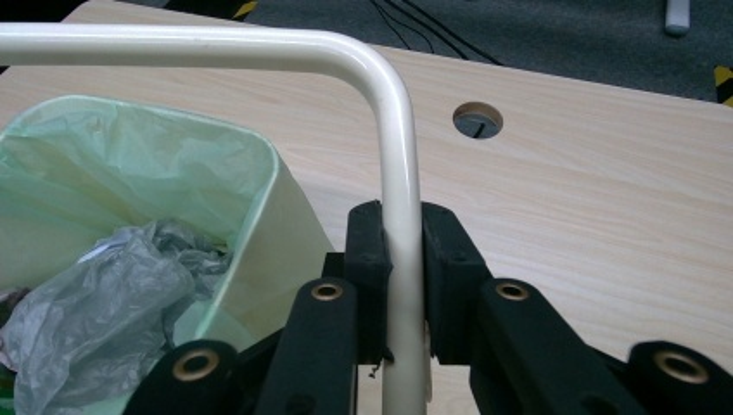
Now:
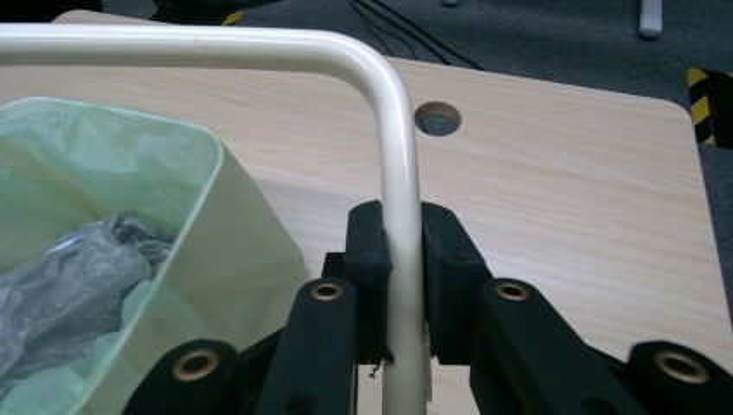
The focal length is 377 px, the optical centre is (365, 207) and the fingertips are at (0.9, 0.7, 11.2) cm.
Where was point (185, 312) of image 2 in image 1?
[242, 337]
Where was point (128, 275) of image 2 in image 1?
[174, 292]
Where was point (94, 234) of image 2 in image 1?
[135, 244]
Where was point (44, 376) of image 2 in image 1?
[89, 402]
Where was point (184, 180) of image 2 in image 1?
[232, 188]
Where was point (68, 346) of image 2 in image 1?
[112, 368]
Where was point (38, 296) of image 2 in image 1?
[78, 311]
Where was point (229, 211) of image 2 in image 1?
[283, 224]
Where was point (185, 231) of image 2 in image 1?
[242, 248]
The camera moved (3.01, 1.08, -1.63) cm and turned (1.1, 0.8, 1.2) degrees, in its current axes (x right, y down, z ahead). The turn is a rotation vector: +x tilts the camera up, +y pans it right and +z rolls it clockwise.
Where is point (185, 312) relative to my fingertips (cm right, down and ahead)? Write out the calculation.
Match in image 1: (242, 337)
Lens distortion: small
Corrected for the turn = (242, 337) rotated by (-1.1, -0.8, -1.2) degrees = (238, 348)
Disparity in x = 238 - 185 = 53 px
Pixels from centre = 238 - 365 = -127 px
Depth = (focal length * move right - pixels from centre * move ahead) / disparity = (377 * 3.01 - (-127) * (-1.63)) / 53 = (1134.77 - 207.01) / 53 = 927.76 / 53 = 17.5 cm
Right of the camera = (x - centre x) * depth / focal length = (185 - 365) * 17.5 / 377 = -8.4 cm
Down from the camera = (y - centre y) * depth / focal length = (312 - 207) * 17.5 / 377 = 4.9 cm
From the fingertips = (right, down, depth) - fingertips = (-8.4, 4.9, 17.5) - (0.9, 0.7, 11.2) = (-9.3, 4.2, 6.3) cm
Between the fingers? no
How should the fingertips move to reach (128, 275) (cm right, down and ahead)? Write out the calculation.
Match in image 1: (174, 292)
Lens distortion: small
Corrected for the turn = (174, 292) rotated by (-1.1, -0.8, -1.2) degrees = (168, 304)
Disparity in x = 168 - 128 = 40 px
Pixels from centre = 168 - 365 = -197 px
Depth = (focal length * move right - pixels from centre * move ahead) / disparity = (377 * 3.01 - (-197) * (-1.63)) / 40 = (1134.77 - 321.11) / 40 = 813.66 / 40 = 20.3 cm
Right of the camera = (x - centre x) * depth / focal length = (128 - 365) * 20.3 / 377 = -12.8 cm
Down from the camera = (y - centre y) * depth / focal length = (275 - 207) * 20.3 / 377 = 3.7 cm
From the fingertips = (right, down, depth) - fingertips = (-12.8, 3.7, 20.3) - (0.9, 0.7, 11.2) = (-13.7, 3.0, 9.1) cm
Between the fingers? no
